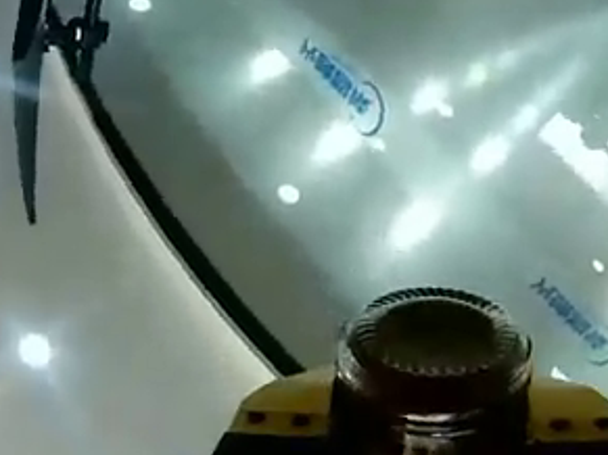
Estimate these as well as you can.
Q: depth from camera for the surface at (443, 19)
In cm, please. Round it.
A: 64 cm.
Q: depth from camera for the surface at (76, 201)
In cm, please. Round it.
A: 165 cm.
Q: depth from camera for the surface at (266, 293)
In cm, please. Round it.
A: 140 cm.
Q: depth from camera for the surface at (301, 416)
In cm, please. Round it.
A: 9 cm.
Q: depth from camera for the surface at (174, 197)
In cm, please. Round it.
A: 157 cm.
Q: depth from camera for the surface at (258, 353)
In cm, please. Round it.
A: 154 cm.
